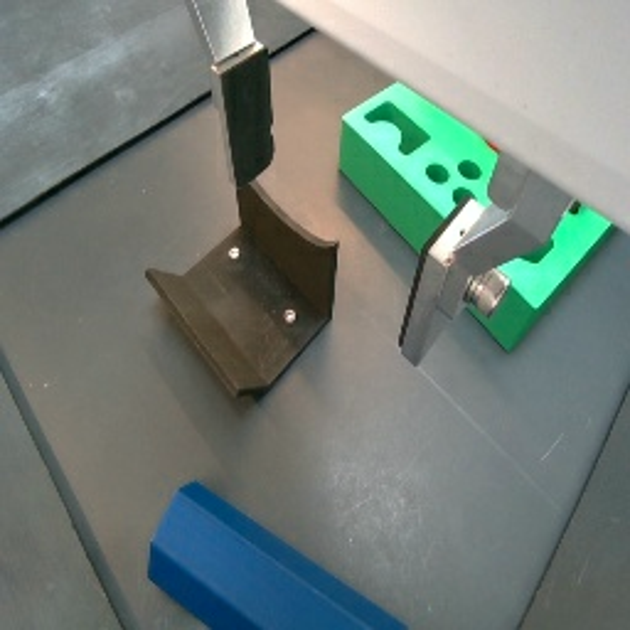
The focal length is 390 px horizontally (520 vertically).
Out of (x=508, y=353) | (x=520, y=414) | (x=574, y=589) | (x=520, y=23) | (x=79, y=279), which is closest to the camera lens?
(x=520, y=23)

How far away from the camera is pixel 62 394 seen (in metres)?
0.309

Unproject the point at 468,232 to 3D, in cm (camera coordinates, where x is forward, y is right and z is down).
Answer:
(10.2, 4.3, -1.6)

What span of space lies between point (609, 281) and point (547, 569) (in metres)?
0.230

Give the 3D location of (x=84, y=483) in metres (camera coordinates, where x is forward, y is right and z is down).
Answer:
(0.279, -0.164, 0.093)

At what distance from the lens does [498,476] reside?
0.934 feet

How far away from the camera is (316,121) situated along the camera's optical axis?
469 millimetres

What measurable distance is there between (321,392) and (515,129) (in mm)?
258

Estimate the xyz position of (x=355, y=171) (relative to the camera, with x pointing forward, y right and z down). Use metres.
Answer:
(0.408, 0.051, -0.115)

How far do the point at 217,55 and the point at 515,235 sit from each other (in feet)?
0.365

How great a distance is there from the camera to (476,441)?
297 millimetres

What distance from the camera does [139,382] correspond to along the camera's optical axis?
314 mm

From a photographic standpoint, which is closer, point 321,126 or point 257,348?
point 257,348

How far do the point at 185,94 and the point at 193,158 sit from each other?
78mm

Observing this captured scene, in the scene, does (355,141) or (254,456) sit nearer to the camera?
(254,456)

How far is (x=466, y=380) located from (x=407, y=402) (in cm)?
5.4

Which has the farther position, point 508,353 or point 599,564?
point 508,353

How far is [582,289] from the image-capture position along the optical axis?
0.362m

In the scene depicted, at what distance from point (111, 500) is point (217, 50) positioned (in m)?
0.245

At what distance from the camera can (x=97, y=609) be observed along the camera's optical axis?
231 millimetres

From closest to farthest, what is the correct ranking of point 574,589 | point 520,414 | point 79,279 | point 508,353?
point 574,589 → point 520,414 → point 508,353 → point 79,279

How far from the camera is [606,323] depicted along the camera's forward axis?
1.134ft

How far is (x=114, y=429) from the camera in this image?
29.7 centimetres
